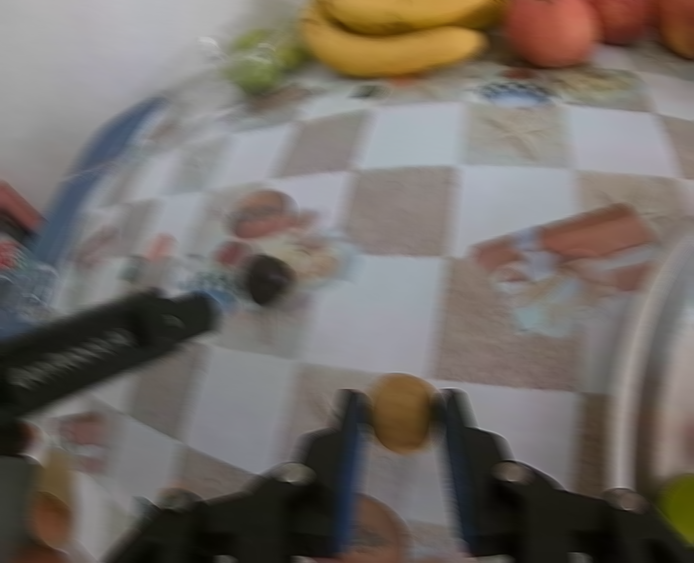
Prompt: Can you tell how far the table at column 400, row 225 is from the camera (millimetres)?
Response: Looking through the camera, the table at column 400, row 225 is about 203 mm away.

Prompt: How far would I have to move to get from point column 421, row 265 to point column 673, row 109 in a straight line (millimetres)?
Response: The direct distance between point column 421, row 265 and point column 673, row 109 works out to 213 mm.

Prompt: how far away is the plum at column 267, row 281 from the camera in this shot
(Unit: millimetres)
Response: The distance from the camera to the plum at column 267, row 281 is 200 mm.

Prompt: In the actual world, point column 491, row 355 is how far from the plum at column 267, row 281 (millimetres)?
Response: The straight-line distance between point column 491, row 355 and the plum at column 267, row 281 is 118 mm.

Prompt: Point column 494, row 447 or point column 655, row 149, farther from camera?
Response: Of point column 494, row 447 and point column 655, row 149, the more distant from the viewpoint is point column 655, row 149.

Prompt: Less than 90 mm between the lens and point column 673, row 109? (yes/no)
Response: No.

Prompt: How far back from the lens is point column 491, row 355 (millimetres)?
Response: The camera is separated from point column 491, row 355 by 152 mm.

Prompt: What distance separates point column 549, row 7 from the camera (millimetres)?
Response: The estimated depth of point column 549, row 7 from the camera is 186 mm.

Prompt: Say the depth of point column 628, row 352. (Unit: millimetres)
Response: Measured from the camera, point column 628, row 352 is 101 mm away.

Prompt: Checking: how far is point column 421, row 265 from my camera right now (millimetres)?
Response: The camera is separated from point column 421, row 265 by 186 mm.

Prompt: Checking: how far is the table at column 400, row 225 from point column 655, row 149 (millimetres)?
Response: Measured in 3D, the distance from the table at column 400, row 225 to point column 655, row 149 is 164 mm.

